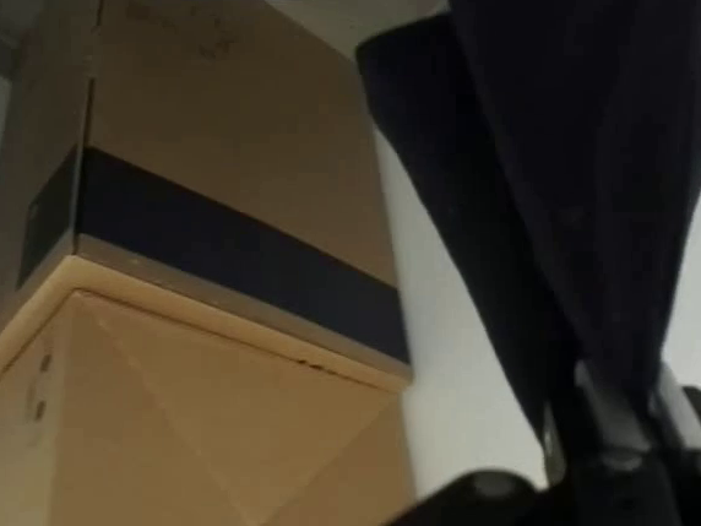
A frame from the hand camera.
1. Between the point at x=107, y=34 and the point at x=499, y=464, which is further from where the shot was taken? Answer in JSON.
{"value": "point at x=107, y=34"}
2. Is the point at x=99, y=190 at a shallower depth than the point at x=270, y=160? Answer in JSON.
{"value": true}
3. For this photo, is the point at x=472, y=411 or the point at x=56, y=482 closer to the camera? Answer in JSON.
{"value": "point at x=56, y=482"}
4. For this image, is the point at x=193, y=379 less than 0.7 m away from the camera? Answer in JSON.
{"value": false}
